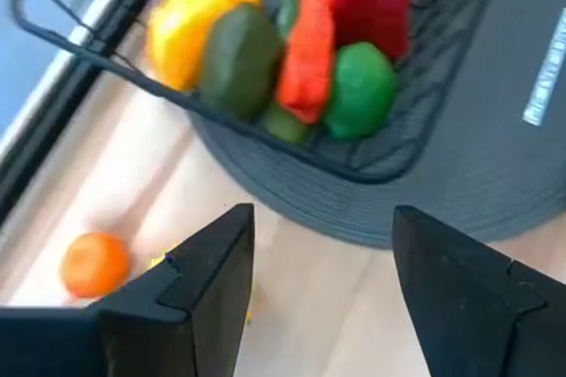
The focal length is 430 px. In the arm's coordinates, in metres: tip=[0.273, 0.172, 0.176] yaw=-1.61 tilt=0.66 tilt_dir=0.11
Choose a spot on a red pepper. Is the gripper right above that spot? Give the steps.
Red pepper: at (308, 61)
Spot straight below the gripper: (340, 263)
Gap right in the image ≈ -0.015 m
Gap up in the image ≈ 0.116 m
Image right, in the arm's axes = (cos(yaw), sin(yaw)) = (cos(-1.61), sin(-1.61)) = (-0.039, -0.999)
Image up, in the arm's axes = (-sin(yaw), cos(yaw)) = (0.999, -0.039)
Move = gap right × image right + gap up × image up = -0.015 × (-0.039, -0.999) + 0.116 × (0.999, -0.039) = (0.116, 0.010) m
Target = tip + move = (0.273, 0.172) + (0.116, 0.010) = (0.389, 0.182) m
Length of the move = √(0.116² + 0.010²) = 0.116 m
Lined up (within 0.02 m)? 0.116 ≥ 0.02, so no
